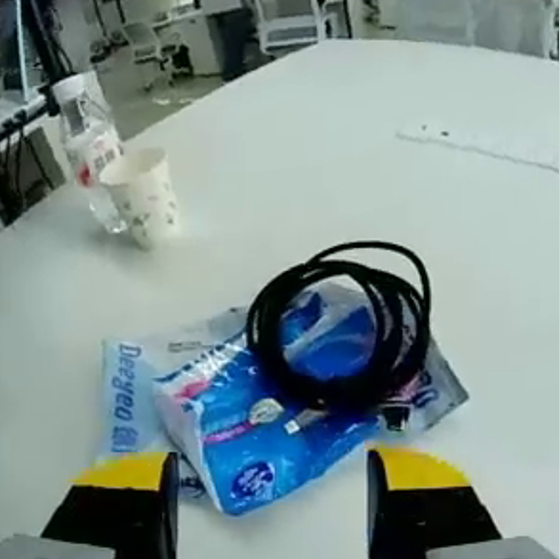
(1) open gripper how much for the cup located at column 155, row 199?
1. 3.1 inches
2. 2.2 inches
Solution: 2. 2.2 inches
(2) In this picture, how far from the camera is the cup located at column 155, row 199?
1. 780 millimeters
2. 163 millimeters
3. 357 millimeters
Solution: 3. 357 millimeters
